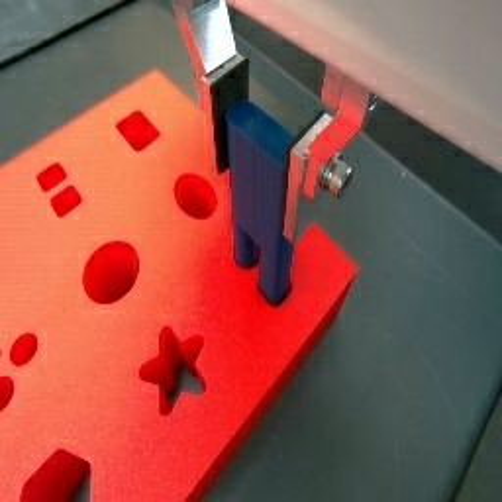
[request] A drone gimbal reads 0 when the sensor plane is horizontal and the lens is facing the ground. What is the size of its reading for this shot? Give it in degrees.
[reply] 33 deg
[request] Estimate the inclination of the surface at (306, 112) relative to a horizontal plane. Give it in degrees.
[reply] 0 deg
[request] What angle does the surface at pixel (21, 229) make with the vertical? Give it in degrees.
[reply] 90 deg
